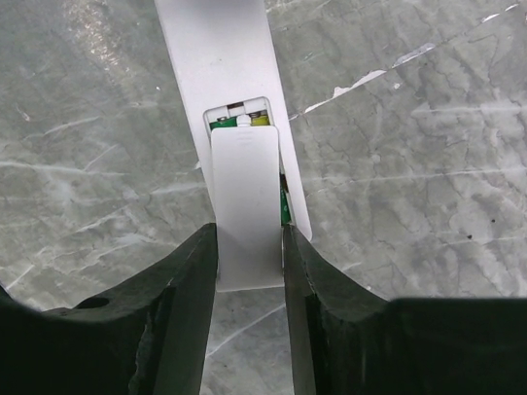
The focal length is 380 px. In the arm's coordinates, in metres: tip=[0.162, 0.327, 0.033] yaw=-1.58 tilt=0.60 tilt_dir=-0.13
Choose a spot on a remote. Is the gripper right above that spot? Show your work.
Remote: at (207, 33)
Where the gripper would land: (249, 234)
Error right in the image ≈ -0.013 m
Error up in the image ≈ 0.073 m
Image right, in the arm's axes = (cos(yaw), sin(yaw)) = (cos(-1.58), sin(-1.58)) = (-0.009, -1.000)
Image up, in the arm's axes = (-sin(yaw), cos(yaw)) = (1.000, -0.009)
Move = error right × image right + error up × image up = -0.013 × (-0.009, -1.000) + 0.073 × (1.000, -0.009) = (0.073, 0.012) m
Goal = tip + move = (0.162, 0.327) + (0.073, 0.012) = (0.235, 0.339) m
Length of the move = √(0.073² + 0.012²) = 0.074 m
Lined up (within 0.02 m)? 0.074 ≥ 0.02, so no
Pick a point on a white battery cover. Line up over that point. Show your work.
White battery cover: at (246, 198)
Where the gripper would land: (249, 234)
Error right in the image ≈ -0.001 m
Error up in the image ≈ 0.015 m
Image right, in the arm's axes = (cos(yaw), sin(yaw)) = (cos(-1.58), sin(-1.58)) = (-0.009, -1.000)
Image up, in the arm's axes = (-sin(yaw), cos(yaw)) = (1.000, -0.009)
Move = error right × image right + error up × image up = -0.001 × (-0.009, -1.000) + 0.015 × (1.000, -0.009) = (0.015, 0.001) m
Goal = tip + move = (0.162, 0.327) + (0.015, 0.001) = (0.177, 0.328) m
Length of the move = √(0.015² + 0.001²) = 0.015 m
Already lined up (within 0.02 m)? 0.015 < 0.02, so yes
